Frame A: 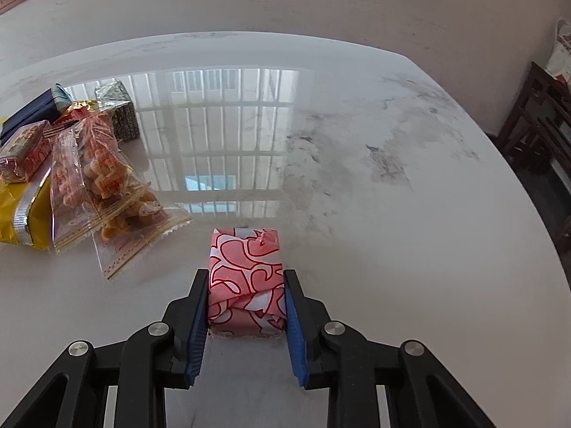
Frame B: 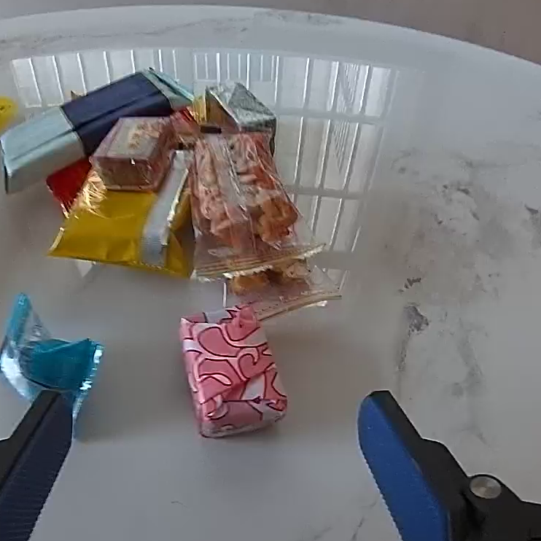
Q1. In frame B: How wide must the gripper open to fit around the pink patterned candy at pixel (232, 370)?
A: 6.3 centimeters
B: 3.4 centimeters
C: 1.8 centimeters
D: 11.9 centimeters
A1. B

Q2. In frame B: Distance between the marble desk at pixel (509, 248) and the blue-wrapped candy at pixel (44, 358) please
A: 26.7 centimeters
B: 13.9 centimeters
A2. A

